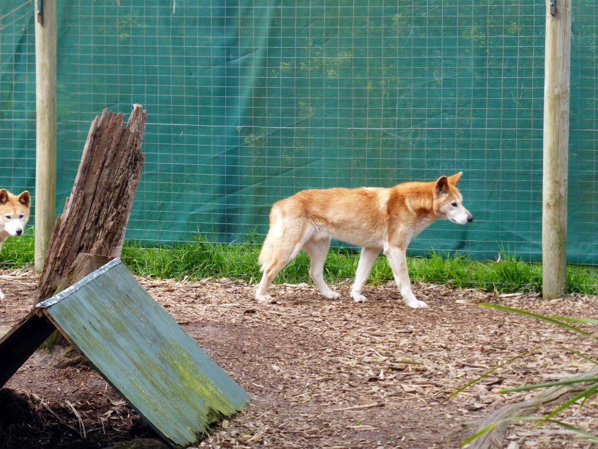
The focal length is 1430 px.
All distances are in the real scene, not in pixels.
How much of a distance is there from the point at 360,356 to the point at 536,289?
15.0 feet

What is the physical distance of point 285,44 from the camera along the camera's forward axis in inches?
590

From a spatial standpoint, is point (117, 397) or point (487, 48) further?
point (487, 48)

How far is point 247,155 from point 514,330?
5.00 m

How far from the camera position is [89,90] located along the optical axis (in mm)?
15625

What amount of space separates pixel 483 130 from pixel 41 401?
25.2 feet

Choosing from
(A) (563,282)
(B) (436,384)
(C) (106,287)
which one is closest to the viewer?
(C) (106,287)

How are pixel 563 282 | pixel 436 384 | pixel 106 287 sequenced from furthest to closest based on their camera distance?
1. pixel 563 282
2. pixel 436 384
3. pixel 106 287

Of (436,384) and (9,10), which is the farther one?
(9,10)

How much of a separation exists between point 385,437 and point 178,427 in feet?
3.40

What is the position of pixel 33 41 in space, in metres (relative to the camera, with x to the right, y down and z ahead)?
(-2.89, -1.99, 15.53)

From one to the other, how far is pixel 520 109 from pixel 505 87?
260 millimetres

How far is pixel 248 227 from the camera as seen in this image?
15391 millimetres

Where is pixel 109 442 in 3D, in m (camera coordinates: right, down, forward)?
(-0.97, 1.12, 7.32)

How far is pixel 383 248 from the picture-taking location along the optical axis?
1381cm

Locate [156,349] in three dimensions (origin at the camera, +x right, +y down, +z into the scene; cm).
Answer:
(-71, 63, 717)

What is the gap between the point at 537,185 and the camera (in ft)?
47.2

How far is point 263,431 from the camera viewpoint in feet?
23.6

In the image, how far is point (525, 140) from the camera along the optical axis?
14.4 meters

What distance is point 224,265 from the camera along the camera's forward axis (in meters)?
15.0

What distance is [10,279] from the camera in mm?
14578

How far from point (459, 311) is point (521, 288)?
1.58 m

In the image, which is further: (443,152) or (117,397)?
(443,152)
